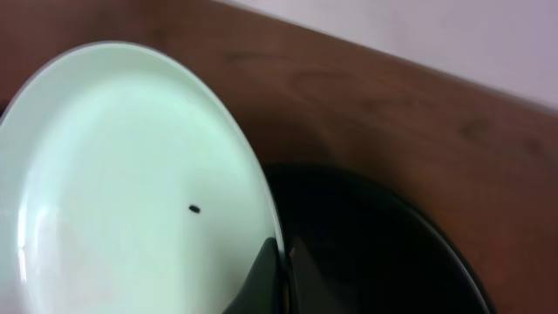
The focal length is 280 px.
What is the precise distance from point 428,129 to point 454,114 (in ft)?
0.175

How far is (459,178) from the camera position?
0.344m

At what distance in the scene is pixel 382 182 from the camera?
329 millimetres

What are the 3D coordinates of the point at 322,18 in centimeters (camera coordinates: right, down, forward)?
(6.6, -19.7, 40.5)

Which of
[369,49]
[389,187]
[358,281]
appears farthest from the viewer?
[369,49]

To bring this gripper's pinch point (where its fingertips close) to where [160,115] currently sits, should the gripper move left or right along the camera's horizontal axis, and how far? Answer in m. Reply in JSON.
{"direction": "left", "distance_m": 0.057}

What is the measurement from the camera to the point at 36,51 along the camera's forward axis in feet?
1.154

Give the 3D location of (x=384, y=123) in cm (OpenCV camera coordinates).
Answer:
(14.1, -4.2, 36.7)

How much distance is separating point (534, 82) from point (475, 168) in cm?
15.5

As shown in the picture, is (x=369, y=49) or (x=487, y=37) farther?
(x=369, y=49)

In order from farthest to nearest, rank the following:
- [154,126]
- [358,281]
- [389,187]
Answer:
1. [389,187]
2. [358,281]
3. [154,126]

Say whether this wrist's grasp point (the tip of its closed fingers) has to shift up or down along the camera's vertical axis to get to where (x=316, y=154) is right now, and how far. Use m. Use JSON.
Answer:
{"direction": "up", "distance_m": 0.036}

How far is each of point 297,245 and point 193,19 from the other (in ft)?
1.359

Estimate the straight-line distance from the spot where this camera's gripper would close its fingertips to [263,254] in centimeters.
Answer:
1.8

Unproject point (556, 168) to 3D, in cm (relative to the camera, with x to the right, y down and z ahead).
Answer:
(36.9, 1.7, 36.9)

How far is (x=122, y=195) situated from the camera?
148 mm

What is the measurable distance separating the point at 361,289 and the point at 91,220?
0.785ft

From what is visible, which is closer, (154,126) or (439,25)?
(154,126)

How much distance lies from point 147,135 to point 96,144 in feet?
0.108

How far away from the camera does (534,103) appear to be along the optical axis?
0.407 m

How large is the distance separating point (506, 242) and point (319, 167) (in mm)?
227

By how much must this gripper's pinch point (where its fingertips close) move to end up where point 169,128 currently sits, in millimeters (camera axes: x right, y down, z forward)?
(-52, -48, 43)

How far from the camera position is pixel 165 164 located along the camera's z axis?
0.460ft

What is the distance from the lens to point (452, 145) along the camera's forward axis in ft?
1.198

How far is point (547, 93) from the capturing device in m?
0.389

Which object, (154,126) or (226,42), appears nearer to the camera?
(154,126)

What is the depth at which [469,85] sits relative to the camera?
41.6 cm
